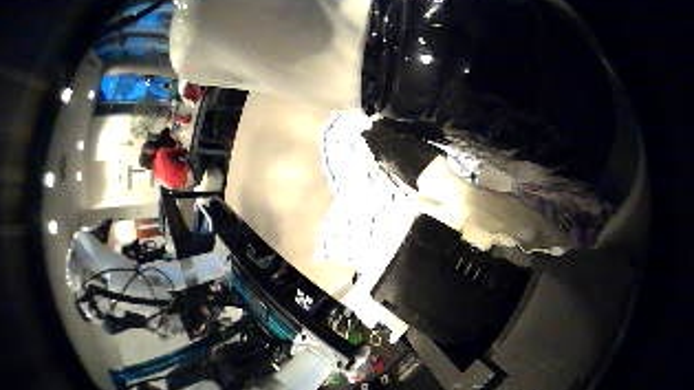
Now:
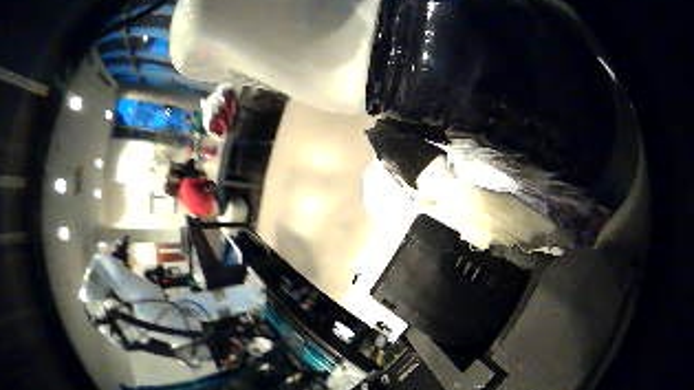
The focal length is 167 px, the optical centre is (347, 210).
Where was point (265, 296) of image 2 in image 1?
[230, 263]
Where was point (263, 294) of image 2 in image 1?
[228, 261]
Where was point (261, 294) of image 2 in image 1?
[226, 261]
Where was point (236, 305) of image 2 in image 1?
[203, 273]
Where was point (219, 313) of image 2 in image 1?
[187, 282]
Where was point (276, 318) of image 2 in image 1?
[242, 286]
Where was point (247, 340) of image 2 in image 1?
[217, 309]
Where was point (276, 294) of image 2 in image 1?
[241, 261]
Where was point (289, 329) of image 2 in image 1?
[254, 297]
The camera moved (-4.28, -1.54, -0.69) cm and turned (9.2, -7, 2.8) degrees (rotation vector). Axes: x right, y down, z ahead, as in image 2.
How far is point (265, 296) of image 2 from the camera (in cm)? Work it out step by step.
Match in image 1: (230, 263)
Lens distortion: too large to triangulate
Depth by eye ≈ 49.9 cm
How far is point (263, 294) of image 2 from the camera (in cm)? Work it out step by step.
Match in image 1: (228, 261)
Lens distortion: too large to triangulate
Depth by eye ≈ 50.4 cm
